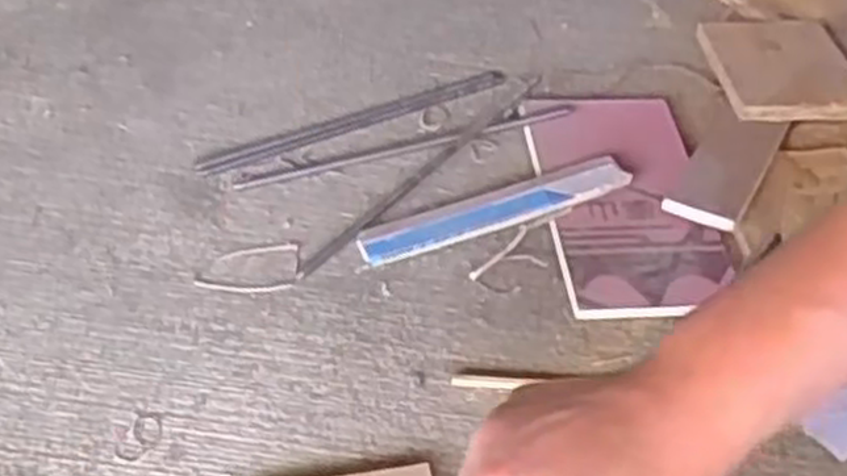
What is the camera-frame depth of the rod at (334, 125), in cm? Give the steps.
Edges: (193, 168), (506, 77)
Real size across the line of sight ≈ 25.3 cm
Size in pixels = √((506 - 193)² + (168 - 77)²) = 326 px
Focal length ≈ 1000 px
Distance from the camera = focal length · real size / size in pixels = 1000 · 25.3 / 326 = 77.6 cm
